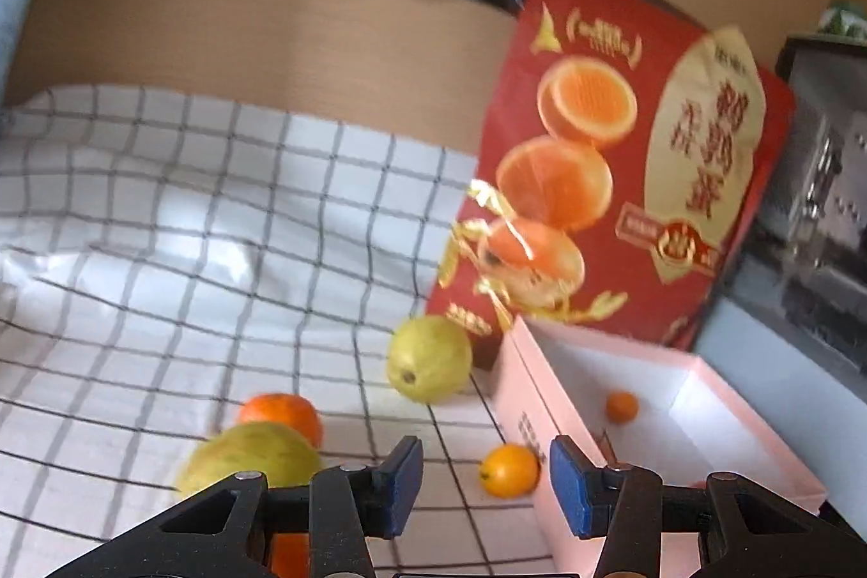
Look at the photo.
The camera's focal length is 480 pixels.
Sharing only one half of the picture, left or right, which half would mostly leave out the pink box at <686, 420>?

Left

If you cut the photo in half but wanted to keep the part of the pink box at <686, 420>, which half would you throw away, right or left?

Left

